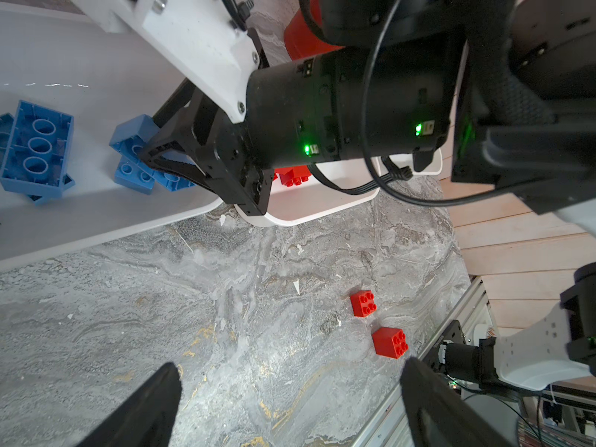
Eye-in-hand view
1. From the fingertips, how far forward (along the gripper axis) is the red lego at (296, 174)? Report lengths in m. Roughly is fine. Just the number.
0.27
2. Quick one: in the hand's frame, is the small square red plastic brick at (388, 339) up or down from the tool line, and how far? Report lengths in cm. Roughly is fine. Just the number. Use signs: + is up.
-23
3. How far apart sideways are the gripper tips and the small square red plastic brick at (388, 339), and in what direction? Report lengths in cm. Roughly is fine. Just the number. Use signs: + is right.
15
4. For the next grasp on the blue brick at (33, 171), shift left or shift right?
left
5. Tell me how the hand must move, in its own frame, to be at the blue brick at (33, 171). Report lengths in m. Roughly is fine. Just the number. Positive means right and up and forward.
-0.19, 0.04, 0.12
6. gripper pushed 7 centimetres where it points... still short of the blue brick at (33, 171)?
Yes.
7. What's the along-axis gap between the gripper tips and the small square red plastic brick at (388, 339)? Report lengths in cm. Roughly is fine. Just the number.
21
